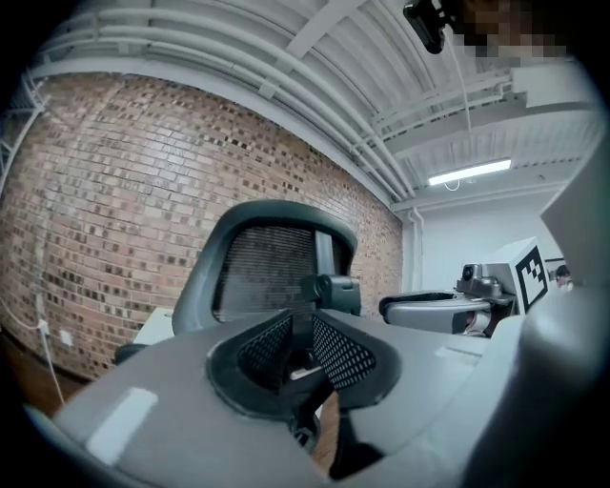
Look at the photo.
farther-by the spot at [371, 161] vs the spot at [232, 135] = 3 feet
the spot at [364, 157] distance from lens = 6 feet
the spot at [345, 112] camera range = 4 feet
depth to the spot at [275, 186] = 4 feet
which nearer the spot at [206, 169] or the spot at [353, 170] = the spot at [206, 169]
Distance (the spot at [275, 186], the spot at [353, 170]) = 4 feet
